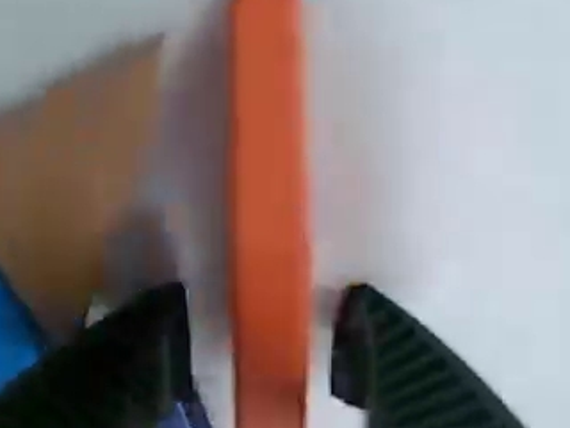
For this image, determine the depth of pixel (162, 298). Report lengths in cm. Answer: 12.5 centimeters.
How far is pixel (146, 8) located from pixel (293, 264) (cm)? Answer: 4.1 centimeters.
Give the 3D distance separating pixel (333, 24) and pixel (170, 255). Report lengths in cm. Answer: 4.4 centimeters.
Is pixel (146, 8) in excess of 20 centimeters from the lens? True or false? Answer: False.
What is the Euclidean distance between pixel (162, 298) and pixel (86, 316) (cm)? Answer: 1.3 centimeters.
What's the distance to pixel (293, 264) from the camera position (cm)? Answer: 10.8 centimeters.
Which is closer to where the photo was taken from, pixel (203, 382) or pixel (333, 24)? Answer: Pixel (333, 24).
